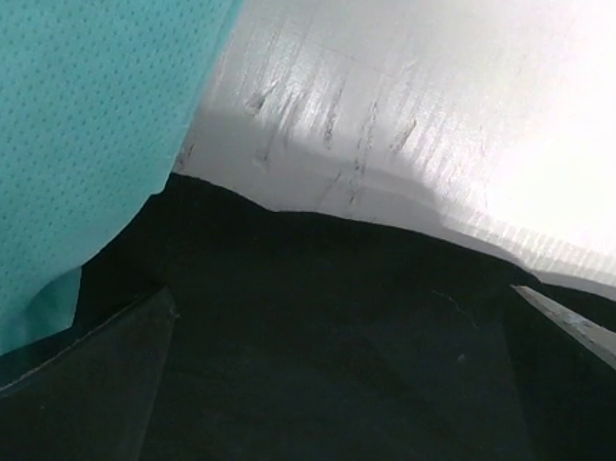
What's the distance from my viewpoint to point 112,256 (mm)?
142
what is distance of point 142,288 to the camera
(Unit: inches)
5.7
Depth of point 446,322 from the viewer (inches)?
6.9
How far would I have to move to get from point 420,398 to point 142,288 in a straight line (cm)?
9.9
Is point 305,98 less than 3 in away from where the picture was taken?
Nope
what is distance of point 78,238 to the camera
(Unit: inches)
4.0
